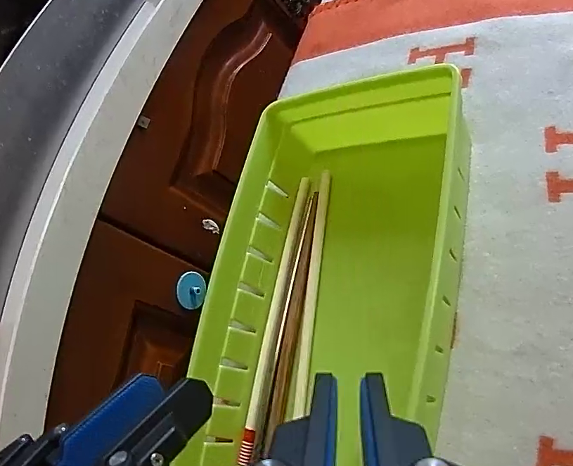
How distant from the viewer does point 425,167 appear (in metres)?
0.220

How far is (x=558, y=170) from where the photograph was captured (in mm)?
175

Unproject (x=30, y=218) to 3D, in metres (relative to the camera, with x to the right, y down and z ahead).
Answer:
(-0.218, -0.017, 0.318)

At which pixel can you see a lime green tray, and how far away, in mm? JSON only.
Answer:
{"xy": [414, 239], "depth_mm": 208}

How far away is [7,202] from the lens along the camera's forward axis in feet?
0.988

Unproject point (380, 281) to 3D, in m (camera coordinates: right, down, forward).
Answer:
(0.047, 0.024, 0.210)

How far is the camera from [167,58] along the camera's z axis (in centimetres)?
36.6

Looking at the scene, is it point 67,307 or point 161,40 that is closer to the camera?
point 67,307

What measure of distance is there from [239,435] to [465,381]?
0.123 metres

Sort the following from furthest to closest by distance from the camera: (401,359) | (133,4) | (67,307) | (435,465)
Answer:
(133,4), (67,307), (401,359), (435,465)

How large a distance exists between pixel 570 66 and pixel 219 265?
0.223 metres

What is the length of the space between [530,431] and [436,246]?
8.6cm

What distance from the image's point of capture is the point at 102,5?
367 millimetres

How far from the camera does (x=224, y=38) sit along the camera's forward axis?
1.487ft

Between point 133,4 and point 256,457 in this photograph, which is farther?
point 133,4

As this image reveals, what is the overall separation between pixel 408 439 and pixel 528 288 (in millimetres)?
112

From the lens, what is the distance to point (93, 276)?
32.9cm

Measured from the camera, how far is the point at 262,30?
1.665 feet
